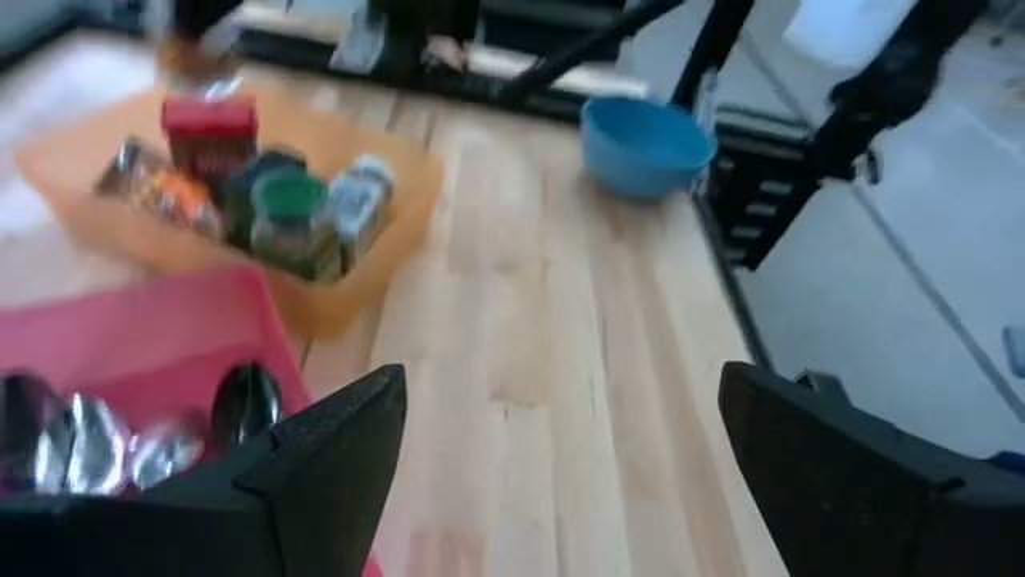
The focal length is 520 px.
Q: Scanning this image right to left, as in Arabic, would you reach the red-lidded container @ <209, 125> after or before the centre?
A: after
Q: If you stood opposite the camera facing the lens, which side is the red-lidded container @ <209, 125> on, left or right?
A: right
Q: If the spice jar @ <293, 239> were dragged vertically to the bottom of the photo, would the bottom-right quarter contain it?
A: no
